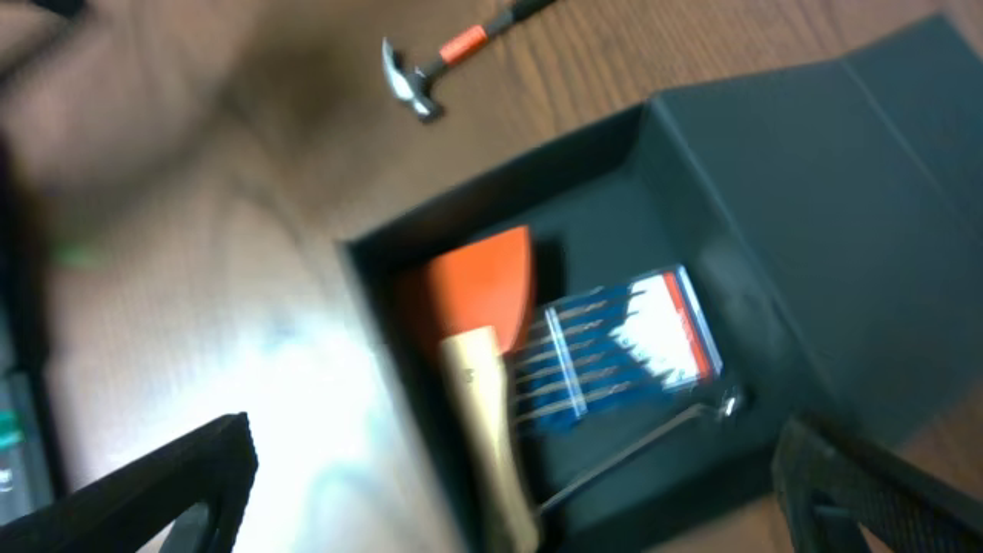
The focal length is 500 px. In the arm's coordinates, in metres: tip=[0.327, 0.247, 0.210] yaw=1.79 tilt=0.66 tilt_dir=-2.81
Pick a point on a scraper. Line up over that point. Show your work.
Scraper: at (484, 284)
Spot straight below the gripper: (517, 413)
Error right in the picture ≈ -0.018 m
Error up in the picture ≈ 0.074 m
Picture right, in the arm's axes = (cos(yaw), sin(yaw)) = (cos(1.79), sin(1.79)) = (-0.217, 0.976)
Picture up, in the arm's axes = (-sin(yaw), cos(yaw)) = (-0.976, -0.217)
Move = error right * picture right + error up * picture up = -0.018 * (-0.217, 0.976) + 0.074 * (-0.976, -0.217) = (-0.068, -0.034) m
Target = tip + move = (0.327, 0.247) + (-0.068, -0.034) = (0.259, 0.213) m
Length of the move = sqrt((-0.068)^2 + (-0.034)^2) = 0.076 m
Lined up to begin with (within 0.02 m)? 0.076 >= 0.02, so no
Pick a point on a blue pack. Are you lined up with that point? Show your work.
Blue pack: at (630, 354)
Spot straight below the gripper: (517, 413)
Error right in the picture ≈ 0.068 m
Error up in the picture ≈ 0.034 m
Picture right, in the arm's axes = (cos(yaw), sin(yaw)) = (cos(1.79), sin(1.79)) = (-0.217, 0.976)
Picture up, in the arm's axes = (-sin(yaw), cos(yaw)) = (-0.976, -0.217)
Move = error right * picture right + error up * picture up = 0.068 * (-0.217, 0.976) + 0.034 * (-0.976, -0.217) = (-0.048, 0.059) m
Target = tip + move = (0.327, 0.247) + (-0.048, 0.059) = (0.279, 0.306) m
Length of the move = sqrt((-0.048)^2 + 0.059^2) = 0.076 m
Lined up (within 0.02 m)? 0.076 >= 0.02, so no
